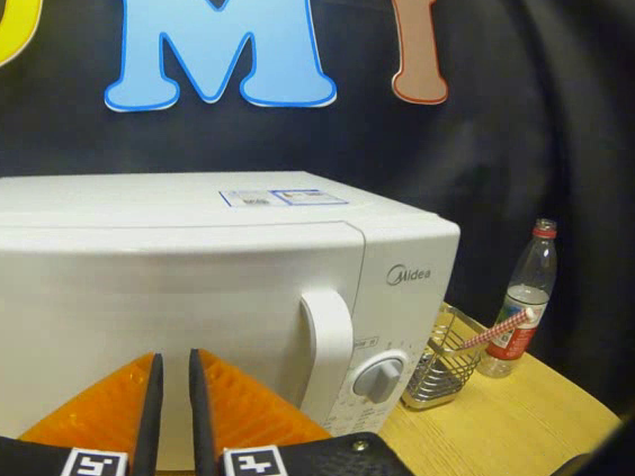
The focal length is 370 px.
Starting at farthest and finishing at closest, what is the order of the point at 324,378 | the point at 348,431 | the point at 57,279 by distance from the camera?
the point at 348,431, the point at 324,378, the point at 57,279

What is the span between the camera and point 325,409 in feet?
0.63

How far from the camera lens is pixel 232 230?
6.99 inches

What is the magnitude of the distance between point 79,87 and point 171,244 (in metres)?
0.45

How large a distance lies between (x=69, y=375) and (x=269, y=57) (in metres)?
0.52

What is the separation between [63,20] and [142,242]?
0.53 m

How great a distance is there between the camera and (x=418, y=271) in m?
0.21

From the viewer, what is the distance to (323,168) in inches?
22.32

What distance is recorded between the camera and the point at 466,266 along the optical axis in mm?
728

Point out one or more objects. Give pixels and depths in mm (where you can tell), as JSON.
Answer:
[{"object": "wooden table", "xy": [492, 454]}, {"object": "white microwave", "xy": [144, 295], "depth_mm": 155}]

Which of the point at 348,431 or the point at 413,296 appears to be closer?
the point at 413,296

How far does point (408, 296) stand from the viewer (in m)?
0.21

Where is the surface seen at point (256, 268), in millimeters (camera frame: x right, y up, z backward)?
(-28, -16, -171)

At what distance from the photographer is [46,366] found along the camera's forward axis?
0.489ft

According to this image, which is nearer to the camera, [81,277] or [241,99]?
[81,277]

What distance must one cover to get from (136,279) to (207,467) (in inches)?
4.22

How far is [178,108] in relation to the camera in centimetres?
47.0

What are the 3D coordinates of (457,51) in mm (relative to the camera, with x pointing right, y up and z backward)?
(317, 388, -604)
